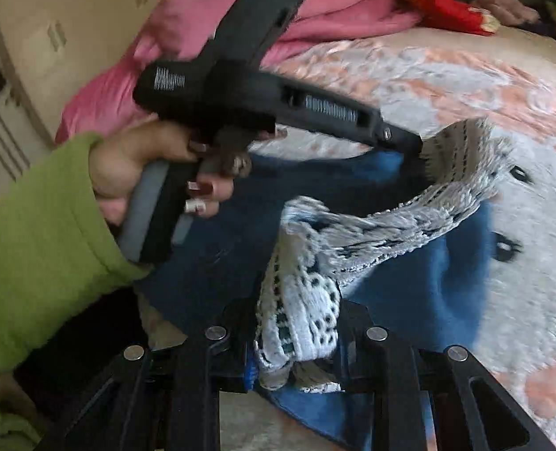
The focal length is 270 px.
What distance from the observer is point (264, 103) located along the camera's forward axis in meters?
0.10

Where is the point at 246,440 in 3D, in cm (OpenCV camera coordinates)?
(-2.4, 14.7, 14.2)

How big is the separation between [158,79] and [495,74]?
0.55 meters

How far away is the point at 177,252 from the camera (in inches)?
8.75

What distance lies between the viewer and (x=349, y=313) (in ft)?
0.30

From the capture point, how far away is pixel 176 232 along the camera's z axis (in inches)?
6.11

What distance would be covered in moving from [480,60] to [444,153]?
0.48 meters

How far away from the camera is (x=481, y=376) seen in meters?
0.05

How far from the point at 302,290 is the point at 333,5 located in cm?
82.7

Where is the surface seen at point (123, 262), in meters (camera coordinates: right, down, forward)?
(-0.093, 0.023, 0.144)

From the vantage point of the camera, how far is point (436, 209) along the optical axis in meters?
0.13

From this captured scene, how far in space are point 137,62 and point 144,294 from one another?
543 millimetres

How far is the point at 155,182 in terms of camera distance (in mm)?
138

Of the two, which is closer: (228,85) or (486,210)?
(228,85)

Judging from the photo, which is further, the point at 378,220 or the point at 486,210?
the point at 486,210

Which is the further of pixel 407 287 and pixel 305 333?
pixel 407 287

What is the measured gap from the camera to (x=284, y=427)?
0.14 m

